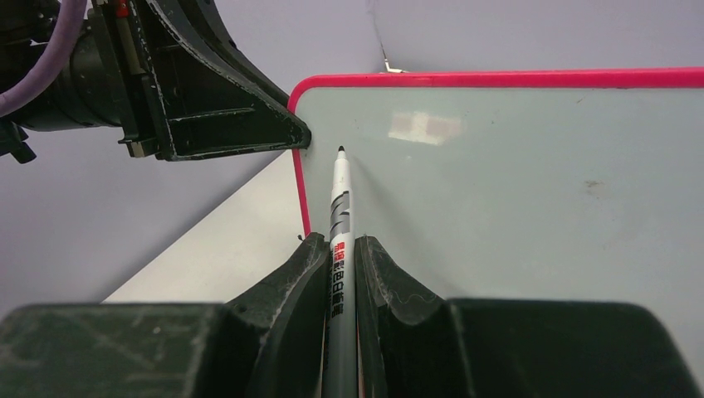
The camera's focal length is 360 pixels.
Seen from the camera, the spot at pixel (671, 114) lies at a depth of 11.2 cm.
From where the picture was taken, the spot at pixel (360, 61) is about 74.0 cm away.
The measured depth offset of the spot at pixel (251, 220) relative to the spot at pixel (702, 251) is 46.3 cm.
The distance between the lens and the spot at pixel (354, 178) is 20.0 cm.
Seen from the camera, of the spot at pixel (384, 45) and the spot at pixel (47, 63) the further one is the spot at pixel (384, 45).
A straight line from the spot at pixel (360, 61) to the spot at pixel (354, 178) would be 60.5 cm long.
